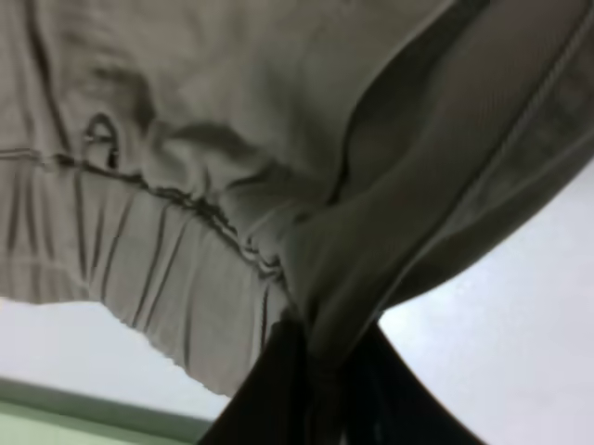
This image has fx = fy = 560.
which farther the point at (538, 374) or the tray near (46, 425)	The tray near (46, 425).
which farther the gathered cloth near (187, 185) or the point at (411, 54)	The gathered cloth near (187, 185).
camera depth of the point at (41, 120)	22.2 centimeters.
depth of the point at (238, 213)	20.1 centimeters.
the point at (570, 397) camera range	19.7 centimeters.
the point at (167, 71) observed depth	20.6 centimeters.
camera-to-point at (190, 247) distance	22.0 centimeters.
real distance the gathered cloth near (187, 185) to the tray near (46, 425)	15.2 centimeters.
